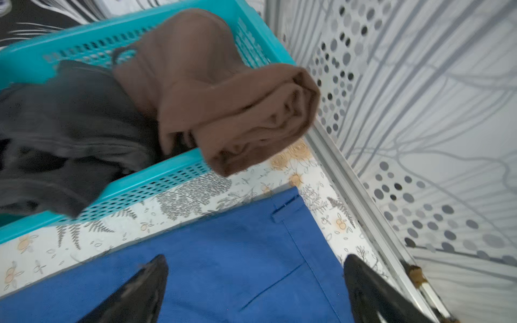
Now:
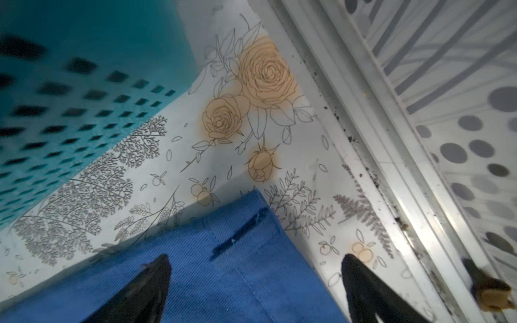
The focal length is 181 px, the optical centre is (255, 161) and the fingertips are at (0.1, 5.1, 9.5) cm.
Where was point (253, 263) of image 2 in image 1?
[292, 220]
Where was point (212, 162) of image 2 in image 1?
[272, 177]
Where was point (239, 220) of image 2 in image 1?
[287, 197]
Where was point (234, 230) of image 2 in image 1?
[285, 201]
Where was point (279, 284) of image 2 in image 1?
[304, 233]
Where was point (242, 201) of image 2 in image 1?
[289, 189]
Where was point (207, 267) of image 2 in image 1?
[268, 222]
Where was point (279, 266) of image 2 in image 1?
[304, 223]
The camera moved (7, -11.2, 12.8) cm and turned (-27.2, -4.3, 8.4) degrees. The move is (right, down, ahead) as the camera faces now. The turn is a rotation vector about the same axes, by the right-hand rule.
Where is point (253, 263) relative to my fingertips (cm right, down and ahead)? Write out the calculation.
In image 1: (292, 220)
Lens distortion: small
With the camera's turn undone = (292, 220) rotated by (27.2, 4.3, -8.4) degrees = (307, 125)
Parallax in y = 125 − 263 = -138 px
Pixels from centre = 125 − 161 = -36 px
Depth = (focal length × move down − pixels from centre × move ahead) / parallax = (181 × (-11.2) − (-36) × 12.8) / (-138) = (-2027.2 − (-460.8)) / (-138) = -1566.4 / (-138) = 11.4 cm
Right of the camera ≈ -0.1 cm
Down from the camera ≈ 6.0 cm
From the fingertips = (right, down, depth) − fingertips = (-0.1, 6.0, 11.4) − (0.1, 5.1, 9.5) = (-0.2, 0.9, 1.9) cm
Between the fingers? maybe
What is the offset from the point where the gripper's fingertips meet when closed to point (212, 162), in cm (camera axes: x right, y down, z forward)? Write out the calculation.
In image 1: (272, 177)
Lens distortion: small
With the camera's turn undone = (272, 177) rotated by (27.2, 4.3, -8.4) degrees = (284, 83)
Parallax in y = 83 − 162 = -79 px
Pixels from centre = 83 − 161 = -78 px
Depth = (focal length × move down − pixels from centre × move ahead) / parallax = (181 × (-11.2) − (-78) × 12.8) / (-79) = (-2027.2 − (-998.4)) / (-79) = -1028.8 / (-79) = 13.0 cm
Right of the camera = (x − centre x) × depth / focal length = (212 − 255) × 13.0 / 181 = -3.1 cm
Down from the camera = (y − centre y) × depth / focal length = (162 − 161) × 13.0 / 181 = 0.1 cm
From the fingertips = (right, down, depth) − fingertips = (-3.1, 0.1, 13.0) − (0.1, 5.1, 9.5) = (-3.2, -5.0, 3.5) cm
Between the fingers? no
